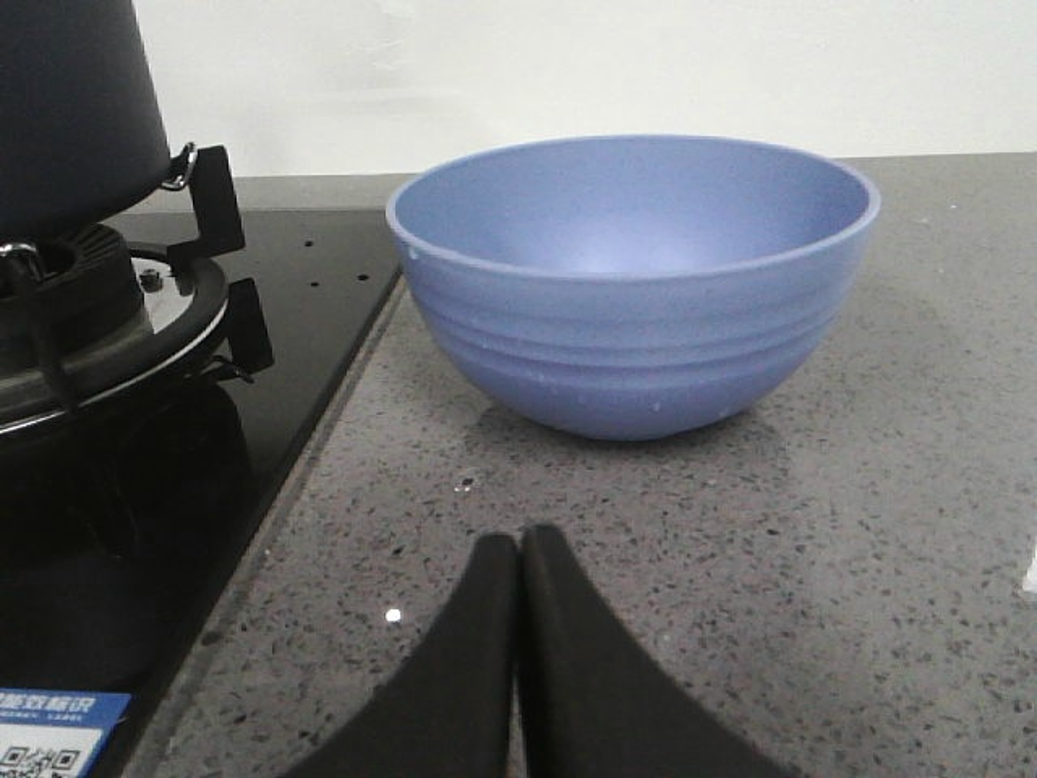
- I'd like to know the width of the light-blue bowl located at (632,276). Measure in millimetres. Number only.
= 121
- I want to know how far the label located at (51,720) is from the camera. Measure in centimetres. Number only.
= 17
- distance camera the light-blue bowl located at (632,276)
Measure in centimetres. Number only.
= 19
